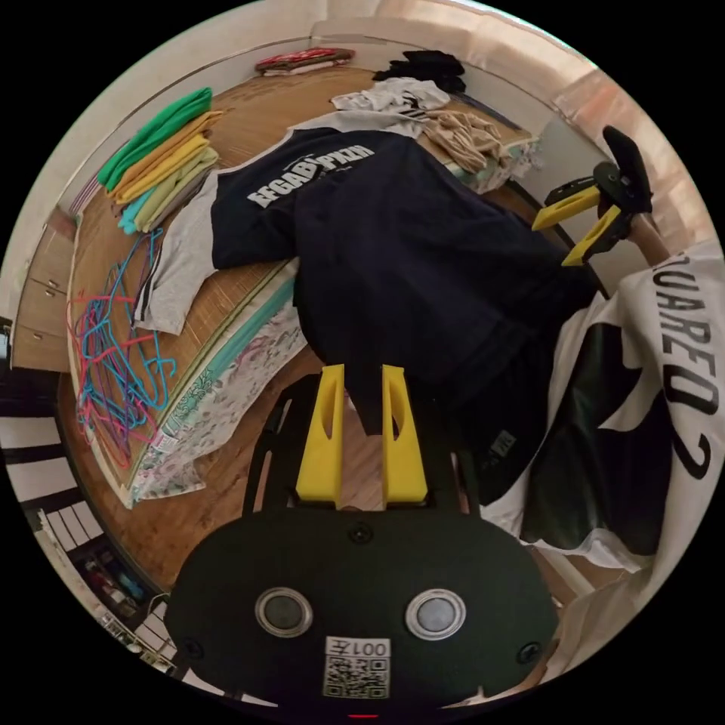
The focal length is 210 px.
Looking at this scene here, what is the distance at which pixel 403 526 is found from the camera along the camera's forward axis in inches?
1.84

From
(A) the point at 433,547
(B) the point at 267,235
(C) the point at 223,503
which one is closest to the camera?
(A) the point at 433,547

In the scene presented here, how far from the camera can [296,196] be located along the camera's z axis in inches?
11.14

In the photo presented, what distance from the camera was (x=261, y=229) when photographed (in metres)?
0.254

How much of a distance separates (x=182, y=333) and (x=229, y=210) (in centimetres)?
24.2

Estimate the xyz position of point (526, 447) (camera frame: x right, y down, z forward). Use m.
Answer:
(0.178, 0.090, 0.187)

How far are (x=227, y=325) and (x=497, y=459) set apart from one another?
1.329 ft

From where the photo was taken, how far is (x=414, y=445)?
0.249 ft

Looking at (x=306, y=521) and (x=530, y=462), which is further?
(x=530, y=462)

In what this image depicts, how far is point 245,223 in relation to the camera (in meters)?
0.268

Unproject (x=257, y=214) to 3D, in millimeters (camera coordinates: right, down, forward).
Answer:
(-183, -256, 273)

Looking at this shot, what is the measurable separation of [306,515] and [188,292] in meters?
0.391

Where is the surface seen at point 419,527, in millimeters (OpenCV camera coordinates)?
(14, 43, 46)

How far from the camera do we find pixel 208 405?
0.333 meters

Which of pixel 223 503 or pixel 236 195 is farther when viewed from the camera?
pixel 223 503

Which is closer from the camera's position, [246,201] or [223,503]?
[246,201]

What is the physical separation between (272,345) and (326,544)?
0.411 metres

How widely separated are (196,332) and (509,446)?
1.529 feet

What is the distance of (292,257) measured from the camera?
28.8cm

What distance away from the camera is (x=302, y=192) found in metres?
0.278

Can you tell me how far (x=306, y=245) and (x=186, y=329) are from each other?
24.9 centimetres

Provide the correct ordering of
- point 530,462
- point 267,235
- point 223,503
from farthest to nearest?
point 223,503 > point 267,235 > point 530,462

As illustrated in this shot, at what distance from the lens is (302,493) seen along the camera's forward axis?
0.060 metres
